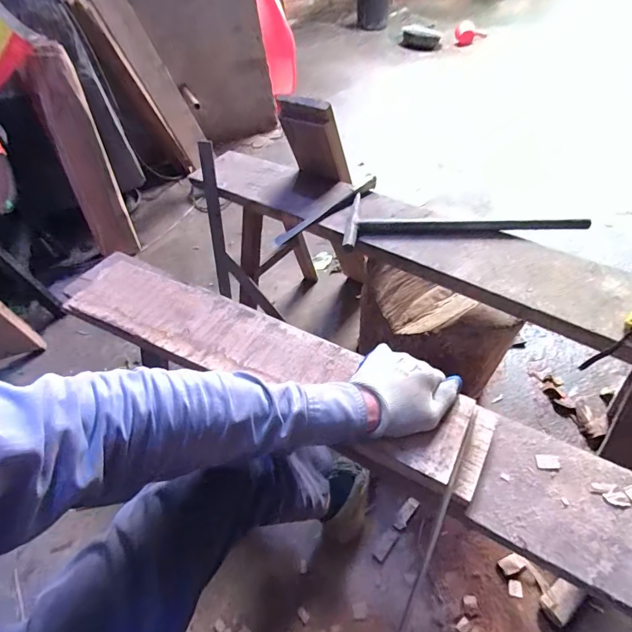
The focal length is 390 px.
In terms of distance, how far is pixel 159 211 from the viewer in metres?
1.707

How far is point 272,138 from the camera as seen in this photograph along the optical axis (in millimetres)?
1930

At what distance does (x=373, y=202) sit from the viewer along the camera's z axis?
2.618 ft

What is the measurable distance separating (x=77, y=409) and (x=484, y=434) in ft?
1.321

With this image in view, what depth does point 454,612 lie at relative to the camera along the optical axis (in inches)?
27.69

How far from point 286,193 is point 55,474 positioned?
29.48 inches

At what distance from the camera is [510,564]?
74.2cm

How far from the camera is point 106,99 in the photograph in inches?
58.10

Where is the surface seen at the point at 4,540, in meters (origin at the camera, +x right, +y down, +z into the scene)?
(-0.210, 0.151, 0.260)

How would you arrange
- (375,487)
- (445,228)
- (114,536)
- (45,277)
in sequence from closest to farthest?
(114,536)
(445,228)
(375,487)
(45,277)

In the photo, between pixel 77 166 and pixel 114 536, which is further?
pixel 77 166

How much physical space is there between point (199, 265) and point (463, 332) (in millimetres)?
1143

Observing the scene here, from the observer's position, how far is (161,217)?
5.551 ft

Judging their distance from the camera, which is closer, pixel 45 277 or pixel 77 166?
pixel 77 166

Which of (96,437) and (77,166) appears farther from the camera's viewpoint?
(77,166)

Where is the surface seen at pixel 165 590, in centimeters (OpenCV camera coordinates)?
(-16.9, 30.7, 43.3)

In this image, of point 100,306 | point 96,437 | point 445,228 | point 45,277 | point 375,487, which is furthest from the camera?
point 45,277

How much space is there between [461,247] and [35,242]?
1.500m

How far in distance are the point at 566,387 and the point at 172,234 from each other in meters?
1.449

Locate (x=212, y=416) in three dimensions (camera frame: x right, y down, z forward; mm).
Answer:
(-93, 90, 346)

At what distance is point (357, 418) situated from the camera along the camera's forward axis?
0.394 meters

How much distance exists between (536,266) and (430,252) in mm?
166

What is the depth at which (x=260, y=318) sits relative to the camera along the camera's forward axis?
1.863 feet
